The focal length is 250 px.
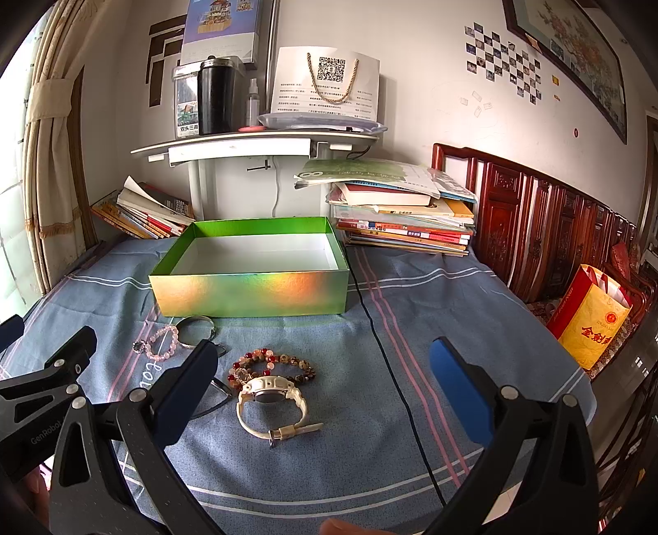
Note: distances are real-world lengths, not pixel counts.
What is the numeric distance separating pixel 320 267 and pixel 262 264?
0.11 meters

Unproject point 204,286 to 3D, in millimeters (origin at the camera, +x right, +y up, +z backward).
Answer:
(-156, -24, -303)

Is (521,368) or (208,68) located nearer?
(521,368)

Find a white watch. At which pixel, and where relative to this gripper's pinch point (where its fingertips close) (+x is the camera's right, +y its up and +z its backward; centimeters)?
(271, 401), offset (-5.5, -9.7, -9.4)

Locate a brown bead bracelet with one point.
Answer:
[284,364]

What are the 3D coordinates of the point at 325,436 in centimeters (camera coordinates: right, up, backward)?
(0.0, -15.7, -19.8)

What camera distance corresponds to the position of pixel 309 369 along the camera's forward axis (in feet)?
0.87

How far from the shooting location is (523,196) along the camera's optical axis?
72.3 centimetres

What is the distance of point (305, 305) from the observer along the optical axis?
341 millimetres

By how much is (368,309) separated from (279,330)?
0.13 meters

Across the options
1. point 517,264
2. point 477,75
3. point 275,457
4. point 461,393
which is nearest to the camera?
point 461,393

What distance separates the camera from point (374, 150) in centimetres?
65.6

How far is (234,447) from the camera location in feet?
0.58

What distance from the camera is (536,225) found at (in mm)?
777

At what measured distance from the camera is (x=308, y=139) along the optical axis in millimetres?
360

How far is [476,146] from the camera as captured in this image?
2.151 ft

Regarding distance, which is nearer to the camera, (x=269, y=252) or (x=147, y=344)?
(x=147, y=344)

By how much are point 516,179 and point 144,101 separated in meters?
1.26

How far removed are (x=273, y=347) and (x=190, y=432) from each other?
0.485ft
